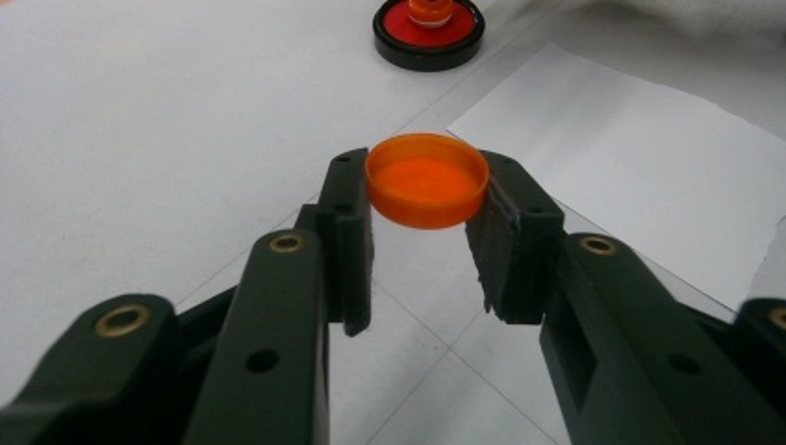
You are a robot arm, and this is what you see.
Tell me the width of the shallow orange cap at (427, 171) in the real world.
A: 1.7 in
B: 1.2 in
B
